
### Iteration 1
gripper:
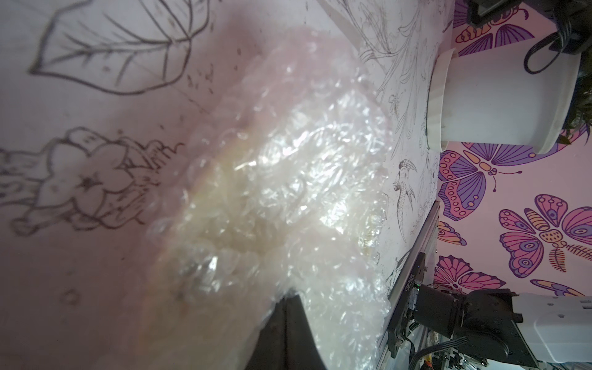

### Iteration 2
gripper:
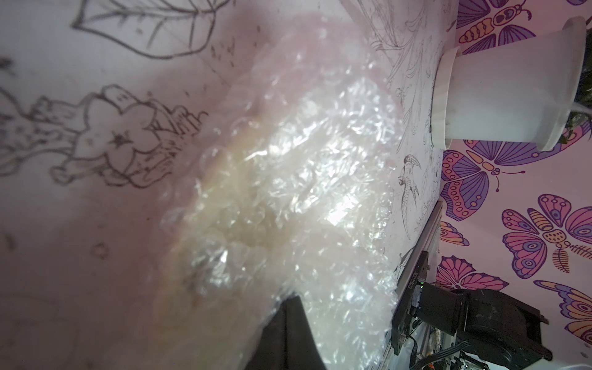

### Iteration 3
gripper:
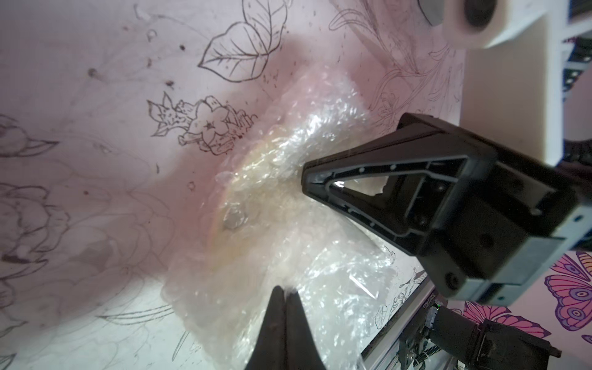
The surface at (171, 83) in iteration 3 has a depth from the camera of 0.093 metres.
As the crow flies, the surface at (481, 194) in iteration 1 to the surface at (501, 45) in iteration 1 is 0.295 metres.
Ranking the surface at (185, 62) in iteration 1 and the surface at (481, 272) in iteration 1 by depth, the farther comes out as the surface at (481, 272) in iteration 1.
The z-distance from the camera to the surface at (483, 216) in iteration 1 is 0.503 metres.
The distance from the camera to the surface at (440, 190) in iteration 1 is 0.535 metres.
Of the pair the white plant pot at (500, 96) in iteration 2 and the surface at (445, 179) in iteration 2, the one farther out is the surface at (445, 179) in iteration 2.
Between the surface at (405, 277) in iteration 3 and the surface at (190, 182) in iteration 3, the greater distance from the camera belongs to the surface at (405, 277) in iteration 3.
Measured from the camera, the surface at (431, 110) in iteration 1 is 0.318 metres away.
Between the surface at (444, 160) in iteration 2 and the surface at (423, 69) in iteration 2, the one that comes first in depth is the surface at (423, 69) in iteration 2.
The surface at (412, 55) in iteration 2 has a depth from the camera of 0.228 metres.
